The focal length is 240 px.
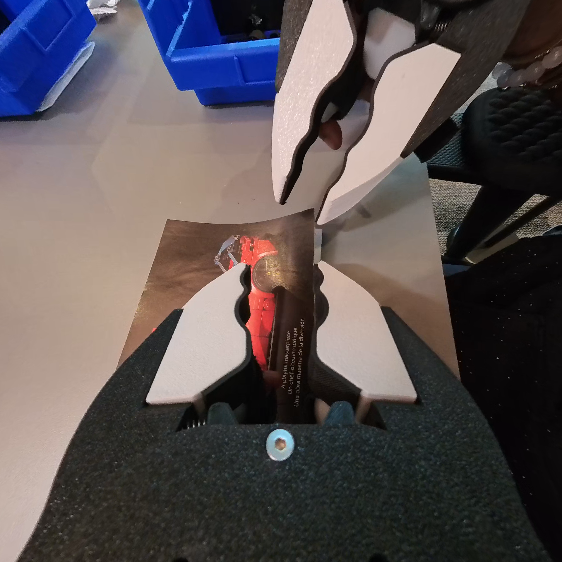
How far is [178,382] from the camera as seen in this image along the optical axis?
6.7 cm

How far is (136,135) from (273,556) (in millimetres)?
324

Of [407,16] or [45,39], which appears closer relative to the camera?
[407,16]

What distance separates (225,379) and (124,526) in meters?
0.032

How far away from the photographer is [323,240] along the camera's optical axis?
0.591 feet

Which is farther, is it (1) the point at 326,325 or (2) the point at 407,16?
(2) the point at 407,16

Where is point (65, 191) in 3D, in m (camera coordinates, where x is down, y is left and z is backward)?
(-0.086, 0.207, -0.226)

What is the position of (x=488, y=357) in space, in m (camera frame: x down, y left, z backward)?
(0.059, -0.158, -0.180)

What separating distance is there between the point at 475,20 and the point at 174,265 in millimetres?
203

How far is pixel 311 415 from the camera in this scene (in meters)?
0.137

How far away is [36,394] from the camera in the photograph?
0.156 m

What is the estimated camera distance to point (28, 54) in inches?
9.48

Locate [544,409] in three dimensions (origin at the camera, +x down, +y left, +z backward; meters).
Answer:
(0.081, -0.166, -0.148)

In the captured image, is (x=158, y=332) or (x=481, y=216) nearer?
(x=158, y=332)

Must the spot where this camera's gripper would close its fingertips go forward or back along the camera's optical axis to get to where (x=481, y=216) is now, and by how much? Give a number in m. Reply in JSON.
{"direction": "forward", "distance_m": 0.183}

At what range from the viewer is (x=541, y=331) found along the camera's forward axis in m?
0.171

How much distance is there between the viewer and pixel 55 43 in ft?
0.874

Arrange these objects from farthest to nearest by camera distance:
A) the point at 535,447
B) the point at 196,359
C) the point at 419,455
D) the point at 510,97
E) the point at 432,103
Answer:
the point at 510,97
the point at 535,447
the point at 432,103
the point at 196,359
the point at 419,455

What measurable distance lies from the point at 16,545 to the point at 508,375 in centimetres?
31.7

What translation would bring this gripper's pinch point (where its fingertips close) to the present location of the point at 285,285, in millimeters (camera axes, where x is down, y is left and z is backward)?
(12, -4, -20)

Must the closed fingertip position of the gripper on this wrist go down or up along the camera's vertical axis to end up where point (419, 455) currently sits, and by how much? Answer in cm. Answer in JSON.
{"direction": "down", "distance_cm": 4.4}

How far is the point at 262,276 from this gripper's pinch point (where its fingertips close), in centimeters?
2.9

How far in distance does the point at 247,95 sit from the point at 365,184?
190 mm

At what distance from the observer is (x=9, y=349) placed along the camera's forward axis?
0.170 metres

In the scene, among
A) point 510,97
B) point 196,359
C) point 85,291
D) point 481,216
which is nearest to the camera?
point 196,359

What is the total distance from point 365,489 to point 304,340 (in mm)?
106

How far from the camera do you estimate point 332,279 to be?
110 mm
